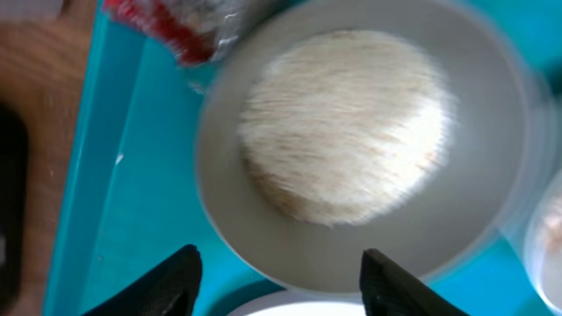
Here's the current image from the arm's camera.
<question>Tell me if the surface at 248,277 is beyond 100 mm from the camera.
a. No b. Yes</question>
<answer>b. Yes</answer>
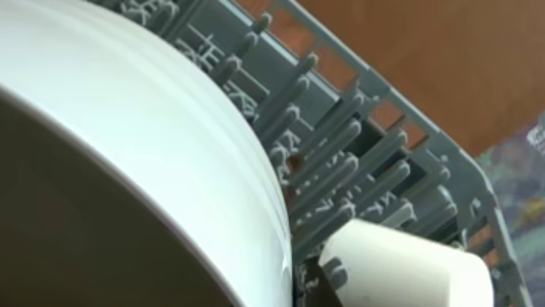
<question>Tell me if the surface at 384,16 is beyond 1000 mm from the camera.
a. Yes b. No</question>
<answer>b. No</answer>
